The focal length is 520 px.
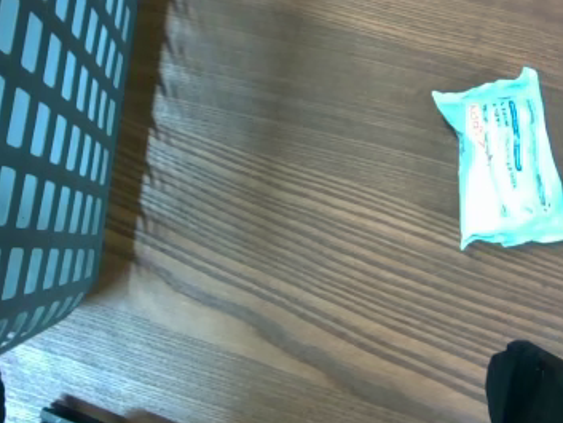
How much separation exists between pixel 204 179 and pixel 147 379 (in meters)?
0.162

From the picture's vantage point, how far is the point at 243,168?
41.4 cm

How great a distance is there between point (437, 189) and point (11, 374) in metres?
0.367

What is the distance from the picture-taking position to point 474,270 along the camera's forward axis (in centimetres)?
39.6

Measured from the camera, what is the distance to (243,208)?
16.17 inches

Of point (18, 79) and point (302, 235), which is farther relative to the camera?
point (302, 235)

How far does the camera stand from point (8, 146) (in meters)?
0.223

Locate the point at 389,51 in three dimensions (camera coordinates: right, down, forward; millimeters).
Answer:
(87, -129, 417)

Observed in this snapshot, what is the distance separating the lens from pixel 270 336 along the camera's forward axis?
400mm

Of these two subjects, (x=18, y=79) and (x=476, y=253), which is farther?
(x=476, y=253)

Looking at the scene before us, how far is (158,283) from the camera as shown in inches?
16.09

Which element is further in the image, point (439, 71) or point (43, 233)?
point (439, 71)

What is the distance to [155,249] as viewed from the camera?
41.1 centimetres

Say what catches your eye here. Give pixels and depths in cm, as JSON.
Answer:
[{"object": "small teal packet", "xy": [504, 162], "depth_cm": 36.6}]

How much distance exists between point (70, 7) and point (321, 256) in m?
0.245

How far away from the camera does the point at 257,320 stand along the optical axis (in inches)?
15.80

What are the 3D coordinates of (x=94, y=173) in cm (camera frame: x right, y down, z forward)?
(-13.1, -2.7, 35.4)

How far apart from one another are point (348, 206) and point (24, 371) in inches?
11.37
